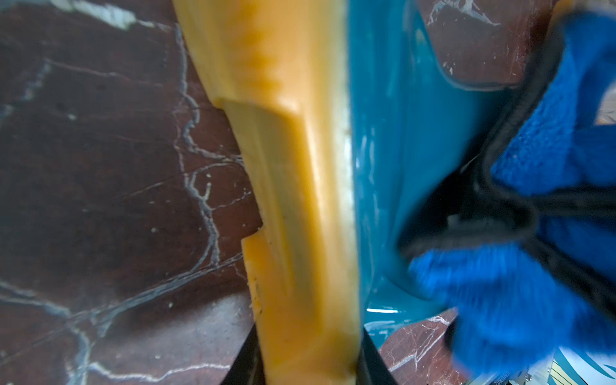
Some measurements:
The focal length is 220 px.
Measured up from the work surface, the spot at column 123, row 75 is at 0.0 inches.
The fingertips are 1.2 inches off the work surface.
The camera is 4.1 inches above the work surface.
